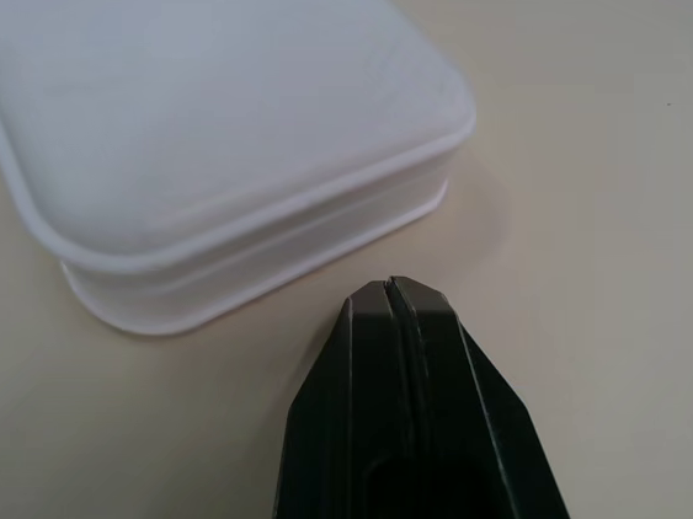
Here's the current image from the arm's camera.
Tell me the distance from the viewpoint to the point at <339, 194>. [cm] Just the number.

8.3

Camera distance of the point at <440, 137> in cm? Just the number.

9.4

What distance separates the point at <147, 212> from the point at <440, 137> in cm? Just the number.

5.5

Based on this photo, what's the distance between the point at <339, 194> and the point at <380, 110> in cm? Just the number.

2.2

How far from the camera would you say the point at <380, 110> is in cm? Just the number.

9.3

